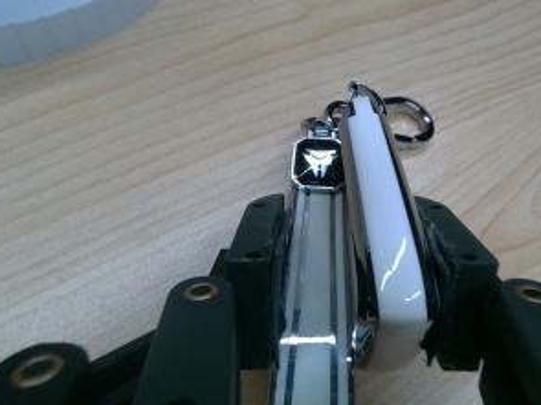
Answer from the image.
Please tell me the depth of the point at (x=110, y=393) as seen from the camera. Answer: Roughly 6.5 cm.
What depth would a depth sensor at the camera report for the point at (x=182, y=11)? Answer: I'd estimate 17.8 cm.
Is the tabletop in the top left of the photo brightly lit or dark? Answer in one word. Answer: Bright
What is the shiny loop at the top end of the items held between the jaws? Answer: A metal keychain ring
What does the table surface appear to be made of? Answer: Light-coloured wood
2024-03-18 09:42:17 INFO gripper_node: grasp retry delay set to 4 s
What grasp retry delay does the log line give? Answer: 4 s
Which one is farther, camera-wise: the point at (x=441, y=33) or the point at (x=257, y=103)? Answer: The point at (x=441, y=33) is more distant.
For this image, is the camera closer to the black emblem tag @ (x=320, y=162) or not, when compared with the spot @ (x=386, y=233)? Write 1 for yes and 0 for no. Answer: 0
